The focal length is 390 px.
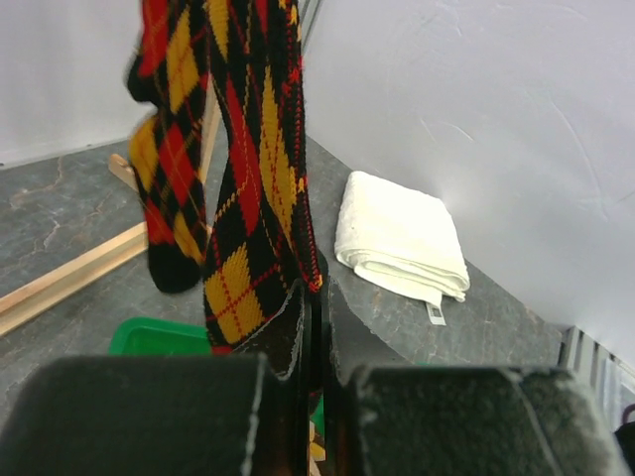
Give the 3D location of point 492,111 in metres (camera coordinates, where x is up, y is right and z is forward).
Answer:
(0.206, 0.273, 0.623)

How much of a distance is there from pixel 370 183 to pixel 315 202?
10.7 centimetres

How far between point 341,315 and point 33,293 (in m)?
0.350

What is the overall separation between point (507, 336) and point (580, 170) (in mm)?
278

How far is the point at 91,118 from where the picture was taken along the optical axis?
1.759 ft

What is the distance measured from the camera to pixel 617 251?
60.1 centimetres

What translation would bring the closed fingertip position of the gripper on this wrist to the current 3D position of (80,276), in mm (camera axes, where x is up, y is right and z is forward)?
(-18, -237, 230)

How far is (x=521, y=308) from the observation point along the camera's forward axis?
66.2 cm

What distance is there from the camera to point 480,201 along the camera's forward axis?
69.2cm

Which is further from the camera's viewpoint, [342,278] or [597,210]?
[597,210]

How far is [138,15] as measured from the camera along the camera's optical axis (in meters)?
0.497

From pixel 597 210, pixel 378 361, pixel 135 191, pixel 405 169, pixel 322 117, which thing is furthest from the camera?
pixel 322 117

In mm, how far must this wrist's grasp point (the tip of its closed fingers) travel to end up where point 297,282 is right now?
20

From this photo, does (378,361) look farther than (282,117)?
No

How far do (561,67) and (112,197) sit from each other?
2.105ft

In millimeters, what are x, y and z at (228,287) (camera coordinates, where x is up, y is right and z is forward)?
(-19, -38, 157)

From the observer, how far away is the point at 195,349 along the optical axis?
0.358m

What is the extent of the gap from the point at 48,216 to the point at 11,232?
0.039m

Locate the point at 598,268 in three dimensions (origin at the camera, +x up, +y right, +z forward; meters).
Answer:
(-0.047, 0.448, 0.626)

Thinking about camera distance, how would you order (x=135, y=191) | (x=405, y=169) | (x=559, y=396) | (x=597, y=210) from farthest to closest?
(x=405, y=169) → (x=597, y=210) → (x=135, y=191) → (x=559, y=396)

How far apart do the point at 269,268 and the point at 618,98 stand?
23.93 inches

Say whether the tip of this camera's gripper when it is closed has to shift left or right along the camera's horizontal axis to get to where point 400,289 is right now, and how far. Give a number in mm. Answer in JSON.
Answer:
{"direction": "right", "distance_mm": 115}

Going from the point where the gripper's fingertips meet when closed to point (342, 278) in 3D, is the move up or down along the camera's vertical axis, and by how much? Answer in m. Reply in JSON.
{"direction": "down", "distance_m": 0.036}

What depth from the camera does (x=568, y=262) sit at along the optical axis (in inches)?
25.51

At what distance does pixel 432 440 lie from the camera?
30 millimetres

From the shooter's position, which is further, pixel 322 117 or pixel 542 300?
pixel 322 117

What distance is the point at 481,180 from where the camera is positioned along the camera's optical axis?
2.220 feet
